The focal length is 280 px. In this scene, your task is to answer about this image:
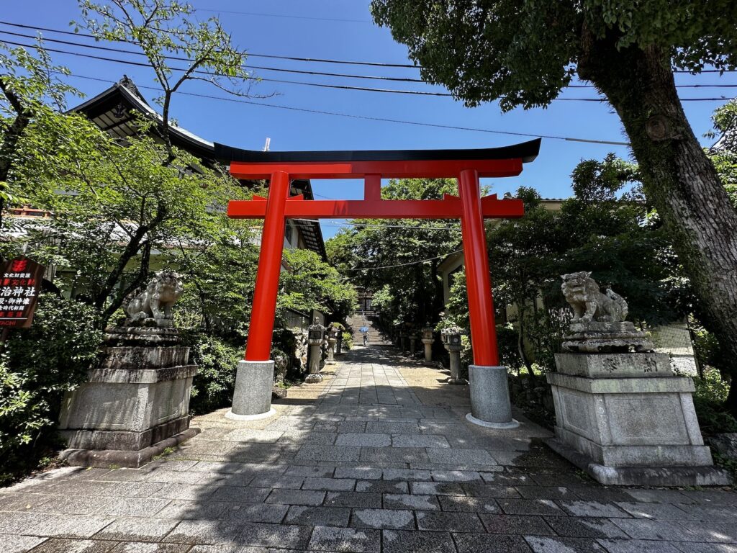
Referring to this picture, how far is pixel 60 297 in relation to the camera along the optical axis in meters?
4.20

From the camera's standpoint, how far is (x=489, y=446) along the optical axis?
3.87 m

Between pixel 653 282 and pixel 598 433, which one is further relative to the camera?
pixel 653 282

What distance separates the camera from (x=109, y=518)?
225cm

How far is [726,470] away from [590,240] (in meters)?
3.63

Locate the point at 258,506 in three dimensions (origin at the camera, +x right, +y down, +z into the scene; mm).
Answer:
(-953, 1997, 2447)

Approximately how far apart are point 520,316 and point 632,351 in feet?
11.6

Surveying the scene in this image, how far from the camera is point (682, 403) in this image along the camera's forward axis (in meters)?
3.14

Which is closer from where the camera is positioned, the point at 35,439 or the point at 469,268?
the point at 35,439

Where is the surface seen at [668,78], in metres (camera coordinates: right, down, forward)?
(4.54, -2.99, 4.26)

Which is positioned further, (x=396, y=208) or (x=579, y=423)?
(x=396, y=208)

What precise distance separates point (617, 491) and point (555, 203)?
12.5m

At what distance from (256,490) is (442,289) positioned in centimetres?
1558

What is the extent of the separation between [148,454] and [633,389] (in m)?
5.61

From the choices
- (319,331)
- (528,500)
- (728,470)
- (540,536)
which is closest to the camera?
(540,536)

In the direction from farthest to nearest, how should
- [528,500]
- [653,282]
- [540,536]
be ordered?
[653,282] → [528,500] → [540,536]

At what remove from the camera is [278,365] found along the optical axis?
7.75 meters

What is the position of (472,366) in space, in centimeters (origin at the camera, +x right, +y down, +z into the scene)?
(185, 161, 501)

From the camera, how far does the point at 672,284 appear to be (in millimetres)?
5191

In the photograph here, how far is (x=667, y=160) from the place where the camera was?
3982 mm

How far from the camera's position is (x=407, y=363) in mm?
14086

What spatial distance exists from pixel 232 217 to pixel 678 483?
24.8 ft

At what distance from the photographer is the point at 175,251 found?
6.06 m
